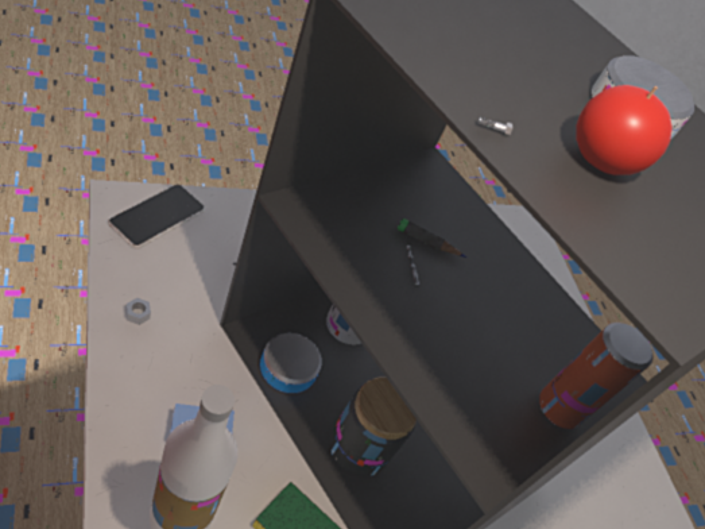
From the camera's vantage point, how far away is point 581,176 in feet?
1.832

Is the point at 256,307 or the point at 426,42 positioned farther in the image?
the point at 256,307

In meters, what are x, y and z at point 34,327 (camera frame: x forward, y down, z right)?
(1.792, 0.162, -0.820)

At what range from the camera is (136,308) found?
3.343ft

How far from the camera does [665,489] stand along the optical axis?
110.1 cm

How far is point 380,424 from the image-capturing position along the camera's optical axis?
34.12 inches

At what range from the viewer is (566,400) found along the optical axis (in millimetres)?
719

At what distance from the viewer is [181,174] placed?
7.486ft

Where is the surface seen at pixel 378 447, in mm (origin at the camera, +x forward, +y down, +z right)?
(882, 231, 32)

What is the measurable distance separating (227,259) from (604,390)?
644 millimetres

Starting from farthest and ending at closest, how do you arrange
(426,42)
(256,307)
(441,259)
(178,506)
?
(256,307) → (441,259) → (178,506) → (426,42)

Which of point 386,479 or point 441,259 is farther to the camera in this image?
point 386,479

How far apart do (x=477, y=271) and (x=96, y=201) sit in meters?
0.633

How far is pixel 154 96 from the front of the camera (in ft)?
8.138

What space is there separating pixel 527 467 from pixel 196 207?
704 millimetres

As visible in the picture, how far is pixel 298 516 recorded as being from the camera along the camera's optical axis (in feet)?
2.844

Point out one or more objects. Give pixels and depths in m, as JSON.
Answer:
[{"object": "marker", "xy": [427, 236], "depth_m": 0.857}, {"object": "nut", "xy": [136, 316], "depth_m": 0.993}, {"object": "phone", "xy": [155, 216], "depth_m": 1.129}]

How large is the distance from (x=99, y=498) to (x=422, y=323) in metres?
0.445
